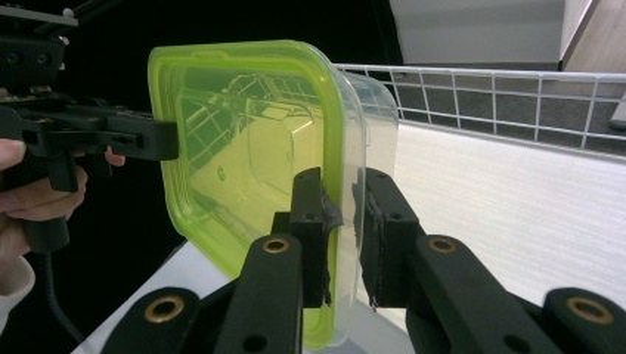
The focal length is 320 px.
camera depth of pixel (256, 15) (cm)	121.9
pixel (377, 252) range from camera (cm)	8.0
tub in frame	YES
